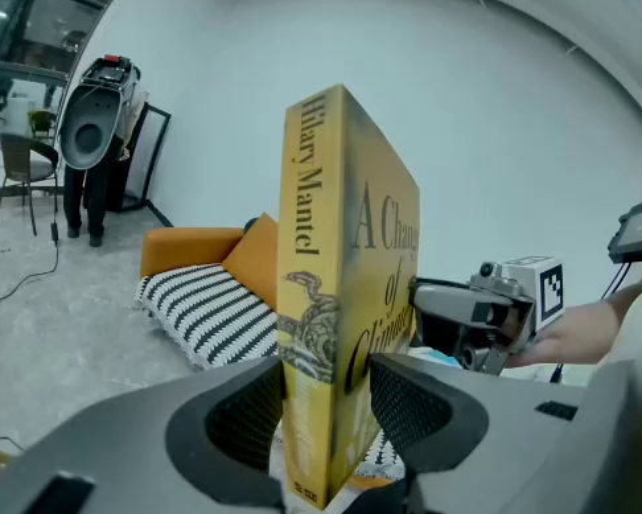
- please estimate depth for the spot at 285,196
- Depth: 9.7 cm.
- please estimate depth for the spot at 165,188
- Depth: 139.2 cm.
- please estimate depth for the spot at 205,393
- Depth: 6.2 cm.
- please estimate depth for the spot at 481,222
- Depth: 69.4 cm.
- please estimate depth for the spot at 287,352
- Depth: 9.7 cm.
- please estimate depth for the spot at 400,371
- Depth: 8.7 cm.
